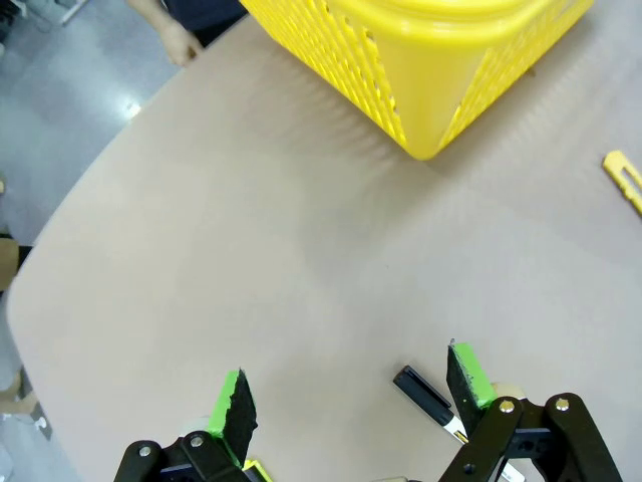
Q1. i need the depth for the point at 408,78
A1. around 124mm

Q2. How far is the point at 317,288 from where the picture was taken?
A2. around 261mm

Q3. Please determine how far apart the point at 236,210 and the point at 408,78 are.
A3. around 191mm

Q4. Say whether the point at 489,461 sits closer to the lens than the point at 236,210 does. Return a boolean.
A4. true

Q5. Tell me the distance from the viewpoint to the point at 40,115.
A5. around 1678mm

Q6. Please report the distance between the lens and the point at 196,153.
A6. around 300mm

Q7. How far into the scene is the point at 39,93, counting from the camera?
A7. around 1730mm

